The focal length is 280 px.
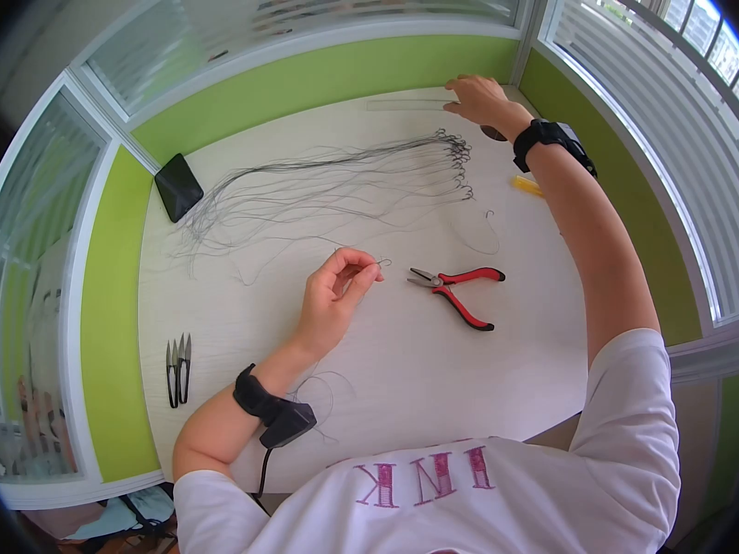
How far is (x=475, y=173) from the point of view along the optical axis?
0.384m

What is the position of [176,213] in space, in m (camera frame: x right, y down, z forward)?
(-0.340, -0.111, 0.407)

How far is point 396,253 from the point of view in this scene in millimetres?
352

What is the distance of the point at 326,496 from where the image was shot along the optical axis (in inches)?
7.80

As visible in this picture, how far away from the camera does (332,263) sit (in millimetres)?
279

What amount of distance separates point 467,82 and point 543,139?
0.150 m

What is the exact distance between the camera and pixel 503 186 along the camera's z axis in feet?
1.230

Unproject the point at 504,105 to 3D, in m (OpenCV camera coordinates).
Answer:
(0.167, -0.211, 0.274)

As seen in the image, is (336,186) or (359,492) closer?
(359,492)

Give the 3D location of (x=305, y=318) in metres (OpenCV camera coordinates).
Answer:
(-0.064, 0.042, 0.280)

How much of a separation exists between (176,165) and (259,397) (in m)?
0.479

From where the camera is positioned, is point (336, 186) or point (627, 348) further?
point (336, 186)

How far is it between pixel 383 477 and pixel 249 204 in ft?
1.315

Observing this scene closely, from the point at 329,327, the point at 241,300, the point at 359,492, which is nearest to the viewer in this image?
the point at 359,492

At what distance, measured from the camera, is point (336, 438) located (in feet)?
0.969

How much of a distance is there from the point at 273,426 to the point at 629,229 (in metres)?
1.008

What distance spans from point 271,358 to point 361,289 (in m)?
0.125

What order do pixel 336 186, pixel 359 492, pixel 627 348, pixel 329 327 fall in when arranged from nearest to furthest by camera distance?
pixel 627 348, pixel 359 492, pixel 329 327, pixel 336 186

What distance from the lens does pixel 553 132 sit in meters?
0.237

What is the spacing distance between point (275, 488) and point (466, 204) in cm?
47.3

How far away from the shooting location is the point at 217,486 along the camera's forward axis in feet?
0.654

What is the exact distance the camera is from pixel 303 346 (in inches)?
11.03
